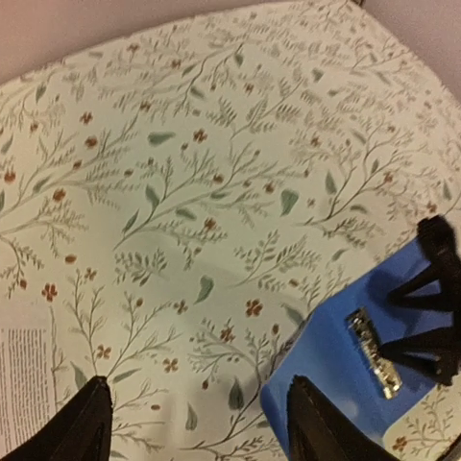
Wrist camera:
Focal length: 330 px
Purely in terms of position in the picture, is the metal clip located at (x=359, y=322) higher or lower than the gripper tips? Higher.
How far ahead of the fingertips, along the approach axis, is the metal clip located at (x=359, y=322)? 16.4 centimeters.
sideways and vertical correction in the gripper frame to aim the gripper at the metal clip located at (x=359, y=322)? 16.1 centimeters right and 12.4 centimeters down.
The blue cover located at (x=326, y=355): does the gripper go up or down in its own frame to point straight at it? Down.
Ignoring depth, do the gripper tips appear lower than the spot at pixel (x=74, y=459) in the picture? No.
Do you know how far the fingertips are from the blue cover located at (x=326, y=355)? 23.7 centimeters.
